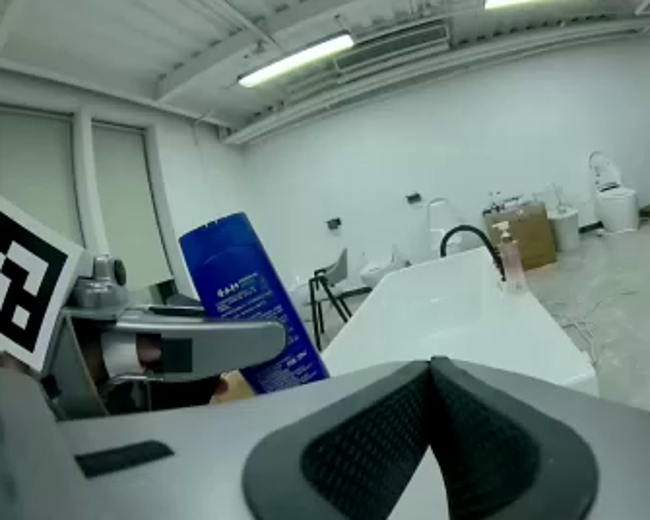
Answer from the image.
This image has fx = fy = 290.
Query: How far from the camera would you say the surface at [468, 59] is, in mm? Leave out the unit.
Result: 2552
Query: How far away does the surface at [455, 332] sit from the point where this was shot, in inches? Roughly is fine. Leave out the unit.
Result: 67
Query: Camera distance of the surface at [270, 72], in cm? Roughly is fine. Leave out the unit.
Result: 259
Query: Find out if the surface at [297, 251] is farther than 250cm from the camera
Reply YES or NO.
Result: YES
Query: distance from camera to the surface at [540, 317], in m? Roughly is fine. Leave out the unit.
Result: 0.66
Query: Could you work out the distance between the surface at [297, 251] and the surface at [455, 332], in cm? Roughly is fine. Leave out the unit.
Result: 282
